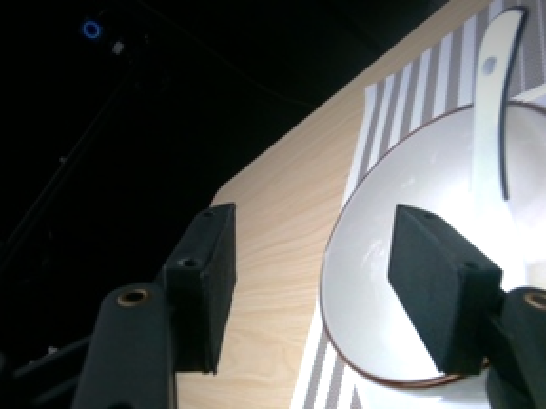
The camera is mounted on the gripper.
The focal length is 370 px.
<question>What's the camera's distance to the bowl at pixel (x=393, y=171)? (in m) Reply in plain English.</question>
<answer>The depth is 0.18 meters.</answer>
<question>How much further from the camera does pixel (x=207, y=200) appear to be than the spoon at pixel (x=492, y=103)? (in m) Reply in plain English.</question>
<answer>1.36 meters behind.</answer>
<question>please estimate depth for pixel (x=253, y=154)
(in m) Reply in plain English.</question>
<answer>Depth: 1.66 meters.</answer>
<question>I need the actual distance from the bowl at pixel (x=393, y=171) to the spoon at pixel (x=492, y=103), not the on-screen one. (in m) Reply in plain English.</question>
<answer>Approximately 0.06 meters.</answer>
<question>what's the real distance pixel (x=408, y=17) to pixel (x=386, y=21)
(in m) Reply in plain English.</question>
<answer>The distance is about 0.19 meters.</answer>
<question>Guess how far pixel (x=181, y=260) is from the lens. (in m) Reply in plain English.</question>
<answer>About 0.07 meters from the camera.</answer>
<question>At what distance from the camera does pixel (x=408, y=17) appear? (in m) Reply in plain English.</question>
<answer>I'd say 1.72 meters.</answer>
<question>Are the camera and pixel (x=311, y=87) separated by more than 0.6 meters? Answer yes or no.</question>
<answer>yes</answer>
